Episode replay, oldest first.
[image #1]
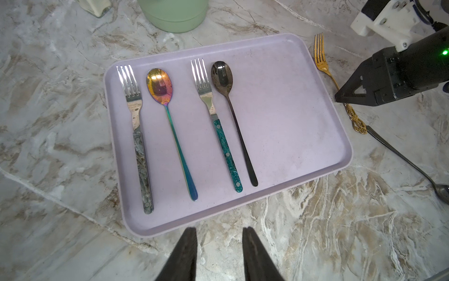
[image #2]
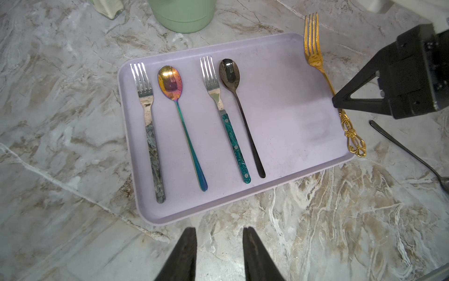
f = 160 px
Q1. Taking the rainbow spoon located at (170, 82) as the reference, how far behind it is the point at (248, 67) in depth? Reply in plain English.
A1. The camera's distance to the point at (248, 67) is greater than its distance to the rainbow spoon located at (170, 82) by 4.7 cm.

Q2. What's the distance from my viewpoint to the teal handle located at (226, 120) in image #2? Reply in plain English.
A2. Relative to the camera, the teal handle located at (226, 120) in image #2 sits at a depth of 26.8 cm.

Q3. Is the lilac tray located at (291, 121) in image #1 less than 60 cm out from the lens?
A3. Yes

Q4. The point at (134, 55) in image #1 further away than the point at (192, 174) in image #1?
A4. Yes

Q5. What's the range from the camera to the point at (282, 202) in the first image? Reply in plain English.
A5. The image puts the point at (282, 202) in the first image at a depth of 25.2 cm.

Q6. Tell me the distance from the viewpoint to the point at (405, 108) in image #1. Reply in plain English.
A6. The distance between the camera and the point at (405, 108) in image #1 comes out to 32.6 cm.

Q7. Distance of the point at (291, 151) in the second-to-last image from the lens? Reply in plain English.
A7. The camera is separated from the point at (291, 151) in the second-to-last image by 27.1 cm.

